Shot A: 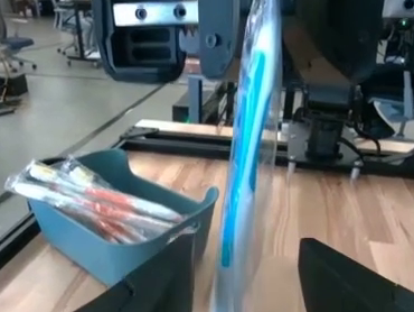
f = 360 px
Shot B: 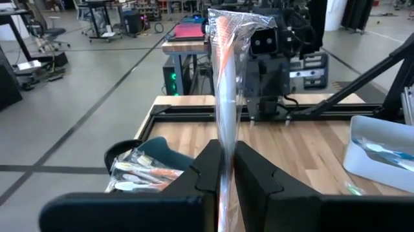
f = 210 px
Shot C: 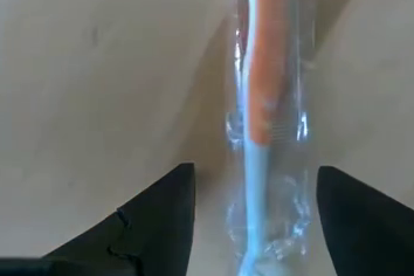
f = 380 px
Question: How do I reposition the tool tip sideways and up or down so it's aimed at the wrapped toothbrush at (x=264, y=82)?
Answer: 0.003 m to the right, 0.028 m up

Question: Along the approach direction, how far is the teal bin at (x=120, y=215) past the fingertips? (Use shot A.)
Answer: 0.256 m

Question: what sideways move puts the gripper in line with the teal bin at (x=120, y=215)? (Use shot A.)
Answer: 0.113 m to the left

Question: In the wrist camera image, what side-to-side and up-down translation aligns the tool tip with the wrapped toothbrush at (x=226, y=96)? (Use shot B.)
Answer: 0.002 m to the left, 0.031 m up

